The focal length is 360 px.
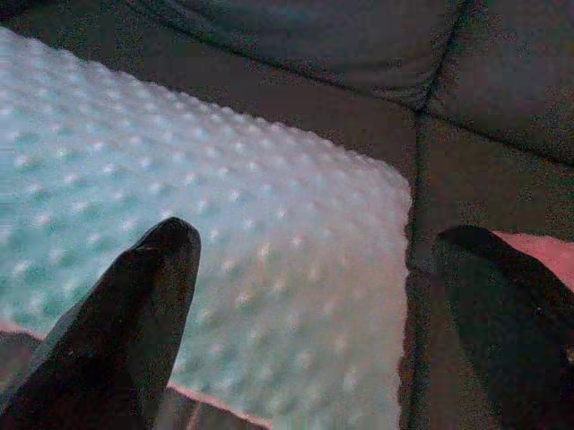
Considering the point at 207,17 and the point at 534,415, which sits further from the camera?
the point at 207,17

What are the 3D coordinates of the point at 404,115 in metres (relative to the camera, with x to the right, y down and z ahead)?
(0.159, -0.132, 0.483)

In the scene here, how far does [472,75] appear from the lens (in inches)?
18.55

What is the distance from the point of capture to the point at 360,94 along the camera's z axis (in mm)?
482

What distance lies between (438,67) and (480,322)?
0.483m

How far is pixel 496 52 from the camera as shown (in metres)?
0.452

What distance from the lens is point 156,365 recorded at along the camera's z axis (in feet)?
0.230

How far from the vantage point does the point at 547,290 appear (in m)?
0.067

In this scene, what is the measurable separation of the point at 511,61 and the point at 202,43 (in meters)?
0.401

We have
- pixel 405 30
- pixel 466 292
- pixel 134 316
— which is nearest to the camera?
pixel 134 316

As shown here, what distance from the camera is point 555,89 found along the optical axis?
44.6cm

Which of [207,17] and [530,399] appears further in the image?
[207,17]

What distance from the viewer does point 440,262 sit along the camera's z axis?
0.100m

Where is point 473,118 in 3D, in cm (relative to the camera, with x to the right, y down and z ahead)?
(25.4, -12.8, 48.4)

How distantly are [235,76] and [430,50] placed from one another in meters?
0.255

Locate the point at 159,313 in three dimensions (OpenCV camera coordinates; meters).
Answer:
(-0.025, 0.020, 0.071)

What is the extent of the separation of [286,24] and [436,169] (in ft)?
0.859

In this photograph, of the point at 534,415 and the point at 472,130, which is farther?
the point at 472,130

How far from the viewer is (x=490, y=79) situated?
465mm

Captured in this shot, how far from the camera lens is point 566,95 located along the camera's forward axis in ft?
1.462

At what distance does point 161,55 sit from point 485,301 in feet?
1.500

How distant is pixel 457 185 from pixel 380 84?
17.2 centimetres

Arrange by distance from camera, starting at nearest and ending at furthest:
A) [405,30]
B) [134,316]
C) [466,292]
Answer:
[134,316]
[466,292]
[405,30]
